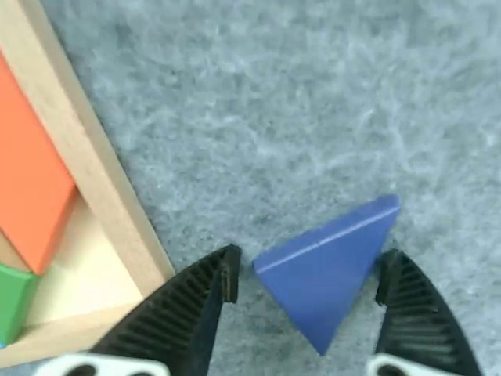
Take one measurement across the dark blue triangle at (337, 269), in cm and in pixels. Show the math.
Actual size ≈ 4.1 cm
Opposite edges: (285, 310), (389, 230)
Size in the image = √((389 - 285)² + (310 - 230)²) = 131 px
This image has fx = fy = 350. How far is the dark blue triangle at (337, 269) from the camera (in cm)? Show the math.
Distance from the camera = focal length · actual size / size in the image = 350 · 4.1 / 131 = 11.0 cm
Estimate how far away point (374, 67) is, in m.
0.088
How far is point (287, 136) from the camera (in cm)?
9.5
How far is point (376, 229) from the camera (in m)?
0.100
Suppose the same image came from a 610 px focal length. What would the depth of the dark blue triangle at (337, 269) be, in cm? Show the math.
Distance from the camera = focal length · actual size / size in the image = 610 · 4.1 / 131 = 19.1 cm
